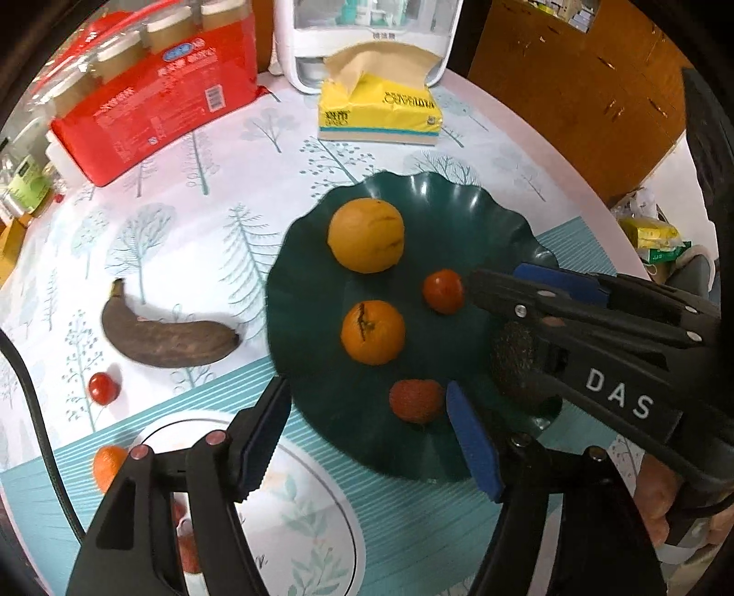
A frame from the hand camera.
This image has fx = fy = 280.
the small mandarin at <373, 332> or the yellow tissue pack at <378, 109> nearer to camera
The small mandarin, by the look of it.

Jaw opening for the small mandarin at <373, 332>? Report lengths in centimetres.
roughly 3.8 centimetres

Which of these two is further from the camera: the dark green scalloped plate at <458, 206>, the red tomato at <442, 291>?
The dark green scalloped plate, by depth.

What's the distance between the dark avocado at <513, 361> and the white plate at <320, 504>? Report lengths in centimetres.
approx 15.0 centimetres

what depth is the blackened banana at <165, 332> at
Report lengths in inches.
Roughly 6.0 inches.

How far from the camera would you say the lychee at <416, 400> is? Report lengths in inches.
It's about 5.9 inches away.

